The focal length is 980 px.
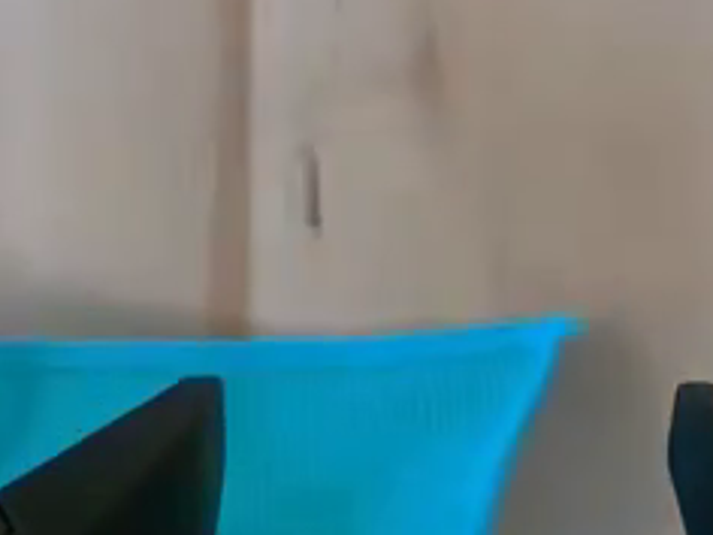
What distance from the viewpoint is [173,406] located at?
96 millimetres

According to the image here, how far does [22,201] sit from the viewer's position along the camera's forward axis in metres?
0.185

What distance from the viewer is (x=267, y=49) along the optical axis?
0.555 feet

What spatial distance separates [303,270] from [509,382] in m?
0.041

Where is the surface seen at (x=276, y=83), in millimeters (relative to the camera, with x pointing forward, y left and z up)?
(170, 14, 32)

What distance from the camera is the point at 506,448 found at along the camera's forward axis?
15.8 cm

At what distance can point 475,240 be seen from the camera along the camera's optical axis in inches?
6.50

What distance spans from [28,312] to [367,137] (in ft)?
0.246

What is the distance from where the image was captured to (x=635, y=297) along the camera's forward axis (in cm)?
16.0

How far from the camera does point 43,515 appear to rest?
0.236 ft

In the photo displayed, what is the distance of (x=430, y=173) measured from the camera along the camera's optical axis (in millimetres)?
165

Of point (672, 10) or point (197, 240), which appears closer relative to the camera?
point (672, 10)

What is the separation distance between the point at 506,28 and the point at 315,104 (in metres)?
0.035

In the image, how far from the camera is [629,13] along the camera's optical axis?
0.503ft

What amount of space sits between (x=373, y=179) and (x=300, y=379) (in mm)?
36

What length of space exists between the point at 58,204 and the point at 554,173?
0.299 ft

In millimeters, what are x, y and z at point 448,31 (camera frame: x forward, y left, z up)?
(161, -15, 39)

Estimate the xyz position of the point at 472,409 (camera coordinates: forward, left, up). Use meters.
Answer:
(0.160, -0.019, -0.023)
